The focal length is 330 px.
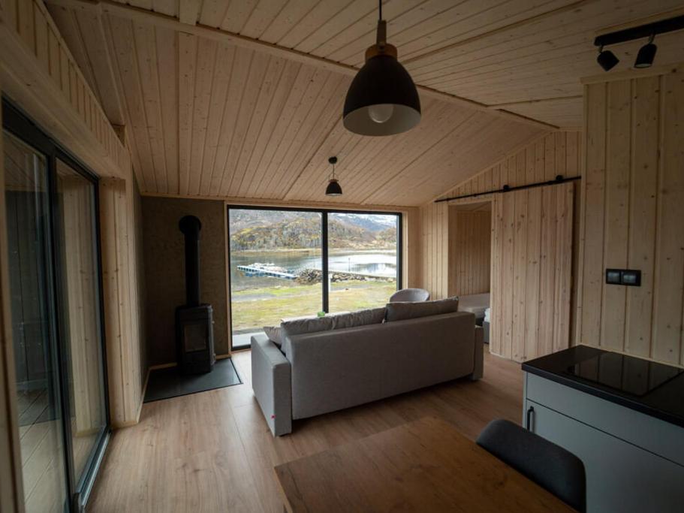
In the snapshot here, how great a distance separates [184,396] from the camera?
3478 mm

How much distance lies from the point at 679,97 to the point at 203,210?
477cm

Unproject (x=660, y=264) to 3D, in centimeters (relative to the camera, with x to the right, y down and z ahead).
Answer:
(189, 5, 198)

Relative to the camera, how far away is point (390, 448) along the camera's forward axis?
4.28ft

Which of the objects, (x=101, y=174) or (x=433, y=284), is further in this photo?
(x=433, y=284)

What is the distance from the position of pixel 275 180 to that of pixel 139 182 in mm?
1650

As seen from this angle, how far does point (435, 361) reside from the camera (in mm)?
3505

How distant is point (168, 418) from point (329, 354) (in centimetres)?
164

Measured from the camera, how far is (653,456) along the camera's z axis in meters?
1.37

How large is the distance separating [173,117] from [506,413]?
162 inches

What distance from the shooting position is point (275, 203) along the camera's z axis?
16.7 feet

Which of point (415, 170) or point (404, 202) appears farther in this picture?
point (404, 202)

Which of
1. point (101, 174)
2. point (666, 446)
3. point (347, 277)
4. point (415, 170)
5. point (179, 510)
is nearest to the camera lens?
point (666, 446)

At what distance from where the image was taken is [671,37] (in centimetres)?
181

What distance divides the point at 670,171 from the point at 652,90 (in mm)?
501

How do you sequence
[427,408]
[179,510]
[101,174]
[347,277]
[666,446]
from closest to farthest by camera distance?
1. [666,446]
2. [179,510]
3. [101,174]
4. [427,408]
5. [347,277]

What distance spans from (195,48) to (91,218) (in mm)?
1519

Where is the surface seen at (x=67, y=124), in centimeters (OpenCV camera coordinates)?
(-138, -66, 162)

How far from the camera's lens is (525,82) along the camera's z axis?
8.92 feet

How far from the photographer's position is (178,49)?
2263 mm

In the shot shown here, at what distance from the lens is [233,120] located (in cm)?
311

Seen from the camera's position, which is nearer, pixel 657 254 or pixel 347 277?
pixel 657 254

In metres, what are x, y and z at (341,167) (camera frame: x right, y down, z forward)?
(-0.01, -1.19, 4.34)
